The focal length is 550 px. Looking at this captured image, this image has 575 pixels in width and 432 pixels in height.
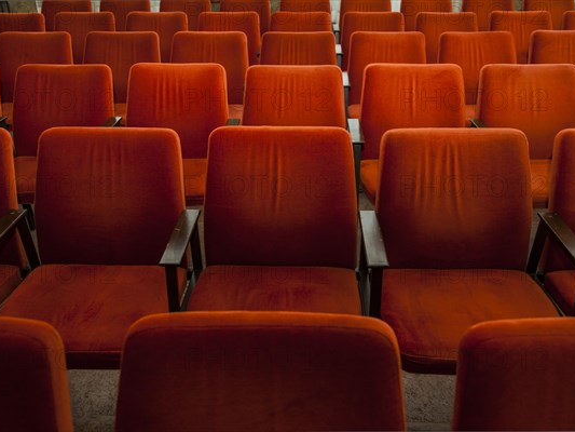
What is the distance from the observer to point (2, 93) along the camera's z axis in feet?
10.8

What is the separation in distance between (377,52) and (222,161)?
1.75 m

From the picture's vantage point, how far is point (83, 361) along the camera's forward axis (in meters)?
1.38

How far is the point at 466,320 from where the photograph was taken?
1456mm

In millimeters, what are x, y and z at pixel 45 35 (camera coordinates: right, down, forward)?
(-1409, -1054, 3206)

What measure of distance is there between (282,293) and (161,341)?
0.87 metres

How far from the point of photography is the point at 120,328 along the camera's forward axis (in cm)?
143

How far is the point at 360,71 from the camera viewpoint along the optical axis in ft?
10.2

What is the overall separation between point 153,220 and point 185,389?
39.0 inches

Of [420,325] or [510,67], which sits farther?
[510,67]

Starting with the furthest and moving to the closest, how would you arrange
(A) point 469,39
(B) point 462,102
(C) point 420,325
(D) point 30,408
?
(A) point 469,39, (B) point 462,102, (C) point 420,325, (D) point 30,408

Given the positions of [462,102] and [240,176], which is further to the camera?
[462,102]

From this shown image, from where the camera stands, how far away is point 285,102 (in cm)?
234

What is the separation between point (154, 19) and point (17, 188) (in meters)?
1.99

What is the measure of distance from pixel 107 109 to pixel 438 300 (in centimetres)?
171

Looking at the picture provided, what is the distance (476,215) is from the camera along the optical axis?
1.63 meters

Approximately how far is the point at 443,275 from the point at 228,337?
42.7 inches

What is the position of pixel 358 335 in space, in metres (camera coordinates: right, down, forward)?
(0.09, 0.16, 0.72)

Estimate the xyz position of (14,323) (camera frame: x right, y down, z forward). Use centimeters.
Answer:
(-36, 14, 73)

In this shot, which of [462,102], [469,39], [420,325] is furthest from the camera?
[469,39]

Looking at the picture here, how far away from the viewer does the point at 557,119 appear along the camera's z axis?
7.73 ft

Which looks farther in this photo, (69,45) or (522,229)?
(69,45)

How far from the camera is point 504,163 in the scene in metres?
1.61
